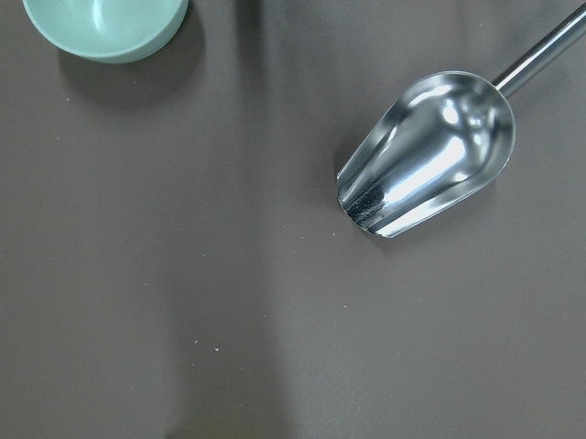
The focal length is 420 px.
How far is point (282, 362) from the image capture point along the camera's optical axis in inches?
14.40

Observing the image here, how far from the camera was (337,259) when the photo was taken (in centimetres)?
36.7

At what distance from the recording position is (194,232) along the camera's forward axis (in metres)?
0.372

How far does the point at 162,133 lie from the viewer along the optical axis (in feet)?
1.237

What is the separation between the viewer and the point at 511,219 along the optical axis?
1.188 ft

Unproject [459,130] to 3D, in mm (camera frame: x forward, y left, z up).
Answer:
(340, -132, 71)

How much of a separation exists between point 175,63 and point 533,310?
0.379 metres

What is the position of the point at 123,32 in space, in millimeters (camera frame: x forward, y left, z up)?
(374, 151, 164)

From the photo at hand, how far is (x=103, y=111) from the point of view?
380 millimetres

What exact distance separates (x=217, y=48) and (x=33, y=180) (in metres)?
0.204

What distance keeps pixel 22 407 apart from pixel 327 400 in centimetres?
27.0

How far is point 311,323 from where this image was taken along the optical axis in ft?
1.201

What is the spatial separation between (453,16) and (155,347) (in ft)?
1.282

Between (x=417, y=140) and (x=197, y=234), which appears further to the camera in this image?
(x=197, y=234)

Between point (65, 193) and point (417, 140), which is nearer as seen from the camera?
point (417, 140)

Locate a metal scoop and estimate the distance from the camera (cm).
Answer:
(425, 151), 34.3 cm

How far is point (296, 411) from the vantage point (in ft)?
1.193
